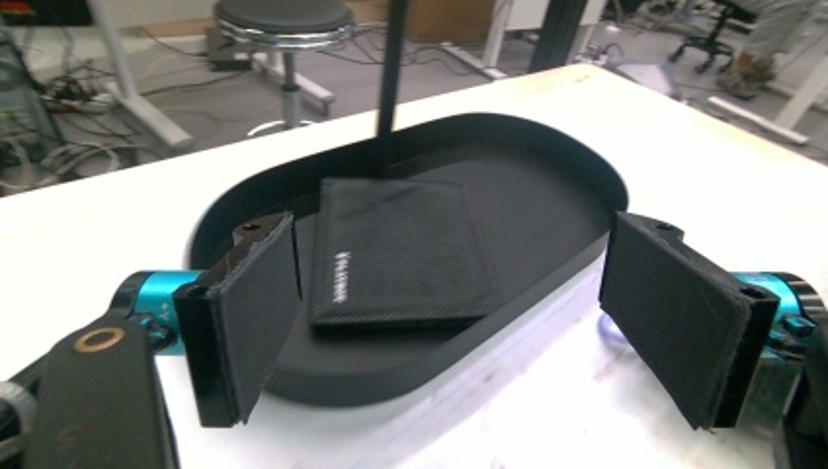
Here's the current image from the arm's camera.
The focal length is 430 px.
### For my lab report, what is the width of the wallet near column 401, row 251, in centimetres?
9.6 centimetres

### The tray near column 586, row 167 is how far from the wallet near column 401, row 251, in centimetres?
17.8 centimetres

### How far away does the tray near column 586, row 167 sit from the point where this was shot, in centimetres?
33.0 centimetres

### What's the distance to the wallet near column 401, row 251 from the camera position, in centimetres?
24.3 centimetres

